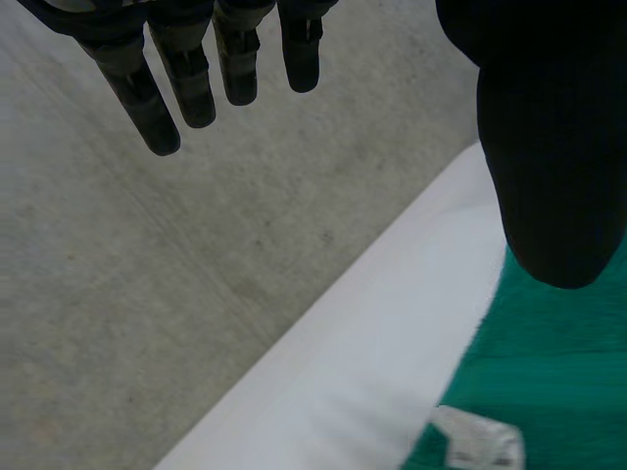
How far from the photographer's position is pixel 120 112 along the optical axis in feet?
2.03

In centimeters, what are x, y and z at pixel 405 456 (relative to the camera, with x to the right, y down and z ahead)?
(6.4, 15.5, 27.0)

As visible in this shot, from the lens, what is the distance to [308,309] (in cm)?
70.3

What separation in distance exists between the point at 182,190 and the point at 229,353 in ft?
0.93

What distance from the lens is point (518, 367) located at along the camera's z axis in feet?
0.87

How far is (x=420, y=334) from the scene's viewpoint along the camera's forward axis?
0.38m

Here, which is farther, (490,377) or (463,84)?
(463,84)

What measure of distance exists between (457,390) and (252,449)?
25.0 cm

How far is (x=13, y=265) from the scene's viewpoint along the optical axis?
535mm

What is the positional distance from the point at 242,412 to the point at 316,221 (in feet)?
1.19

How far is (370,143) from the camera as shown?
81.4cm

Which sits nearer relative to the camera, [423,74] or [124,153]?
[124,153]

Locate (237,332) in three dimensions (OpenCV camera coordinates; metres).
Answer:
(-0.130, 0.159, 0.650)

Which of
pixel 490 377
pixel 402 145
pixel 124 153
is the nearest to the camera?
pixel 490 377

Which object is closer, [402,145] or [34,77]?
[34,77]

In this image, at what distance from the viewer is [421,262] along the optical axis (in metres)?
0.53

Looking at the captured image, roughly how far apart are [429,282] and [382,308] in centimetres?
6.9

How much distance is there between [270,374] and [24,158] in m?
0.48

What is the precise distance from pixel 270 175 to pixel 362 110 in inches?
10.38

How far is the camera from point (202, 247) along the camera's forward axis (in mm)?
644

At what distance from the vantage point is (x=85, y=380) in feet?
1.81

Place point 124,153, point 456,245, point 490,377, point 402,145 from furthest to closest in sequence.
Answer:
1. point 402,145
2. point 124,153
3. point 456,245
4. point 490,377

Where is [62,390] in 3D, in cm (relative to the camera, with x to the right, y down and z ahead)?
(-35.7, 21.5, 53.9)
